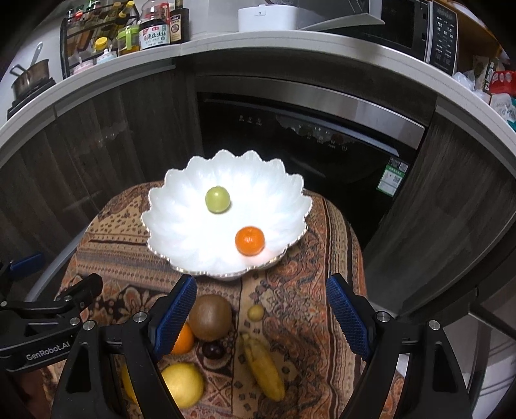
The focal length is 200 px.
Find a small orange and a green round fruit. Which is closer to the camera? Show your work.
Small orange: at (250, 241), depth: about 29.9 cm
Green round fruit: at (217, 199), depth: about 35.6 cm
Depths: 29.9 < 35.6
Answer: small orange
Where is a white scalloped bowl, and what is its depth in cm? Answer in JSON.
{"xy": [180, 232], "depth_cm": 33.9}
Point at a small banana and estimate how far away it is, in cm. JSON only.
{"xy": [263, 367], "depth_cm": 18.9}
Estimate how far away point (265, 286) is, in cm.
28.8
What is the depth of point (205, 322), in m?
0.211
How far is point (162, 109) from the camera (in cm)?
46.6
